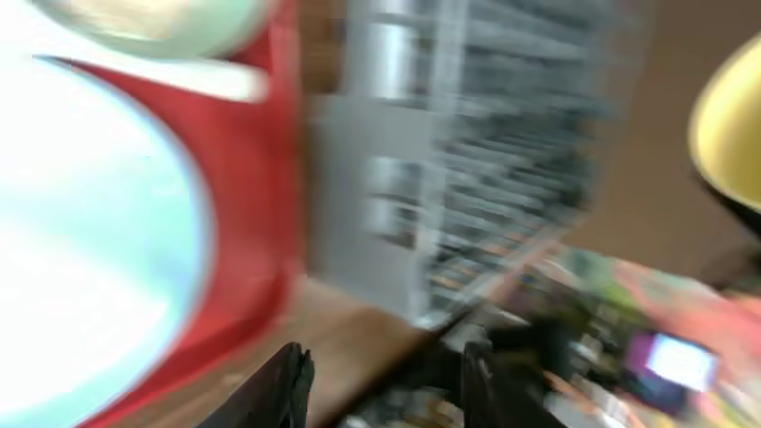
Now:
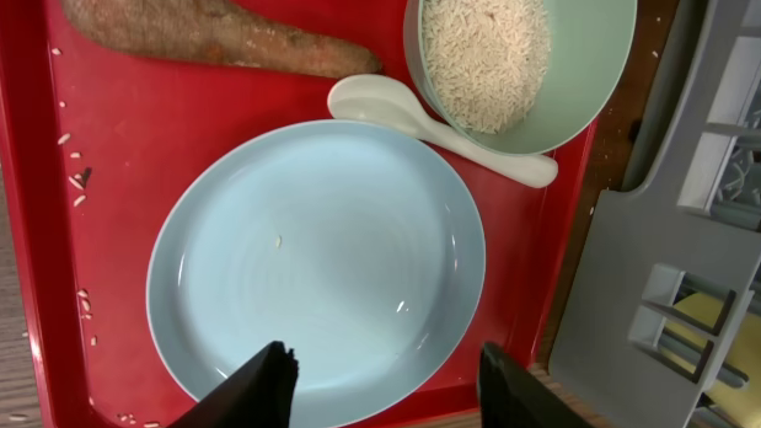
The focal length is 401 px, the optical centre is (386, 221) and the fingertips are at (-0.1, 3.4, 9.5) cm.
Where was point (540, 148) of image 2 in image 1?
[200, 48]
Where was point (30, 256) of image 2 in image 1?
out of view
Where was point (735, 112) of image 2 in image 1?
[403, 3]
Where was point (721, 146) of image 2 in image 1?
[396, 38]
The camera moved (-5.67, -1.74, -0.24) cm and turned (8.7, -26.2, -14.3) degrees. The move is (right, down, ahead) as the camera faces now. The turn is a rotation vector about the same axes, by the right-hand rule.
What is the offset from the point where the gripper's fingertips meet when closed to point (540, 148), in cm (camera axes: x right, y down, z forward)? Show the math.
Match in image 1: (200, 48)
Lens distortion: small
With the camera's turn undone = (200, 48) rotated by (-8.7, 26.2, 14.3) degrees = (432, 112)
Parallax in x = 432 - 540 = -108 px
Pixels from centre = 432 - 386 = 46 px
Depth = (focal length * move right - pixels from centre * move ahead) / parallax = (401 * (-5.67) - 46 * (-0.24)) / (-108) = (-2273.67 - (-11.04)) / (-108) = -2262.63 / (-108) = 21.0 cm
Right of the camera = (x - centre x) * depth / focal length = (540 - 386) * 21.0 / 401 = 8.1 cm
Down from the camera = (y - centre y) * depth / focal length = (148 - 221) * 21.0 / 401 = -3.8 cm
From the fingertips = (right, down, depth) - fingertips = (8.1, -3.8, 21.0) - (-0.1, 3.4, 9.5) = (8.2, -7.2, 11.5) cm
Between the fingers? no
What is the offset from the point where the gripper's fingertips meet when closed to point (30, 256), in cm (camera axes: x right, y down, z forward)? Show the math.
Match in image 1: out of view, so can't triangulate
Depth by eye ~ 16.8 cm
Right of the camera ~ -15.2 cm
Down from the camera ~ 1.5 cm
From the fingertips = (right, down, depth) - fingertips = (-15.2, 1.5, 16.8) - (-0.1, 3.4, 9.5) = (-15.1, -1.9, 7.3) cm
Between the fingers? no
